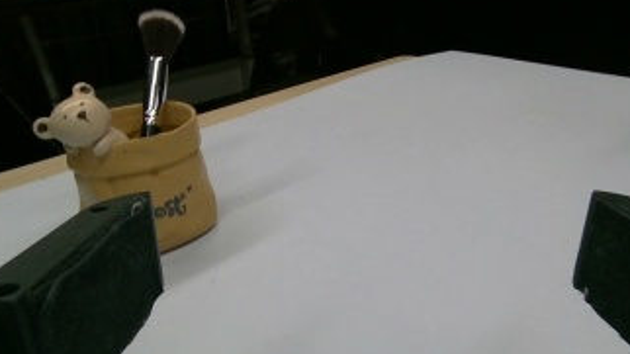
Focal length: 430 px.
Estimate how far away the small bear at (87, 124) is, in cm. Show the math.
Real size ≈ 2.9 cm
Edge pixels: (63, 146), (106, 107)
Size in pixels = √((106 − 63)² + (146 − 107)²) = 58 px
Depth = focal length × real size ÷ size in pixels = 430 × 2.9 ÷ 58 = 21.5 cm
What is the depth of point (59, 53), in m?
1.346
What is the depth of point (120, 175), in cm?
23.1
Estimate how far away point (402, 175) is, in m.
0.335
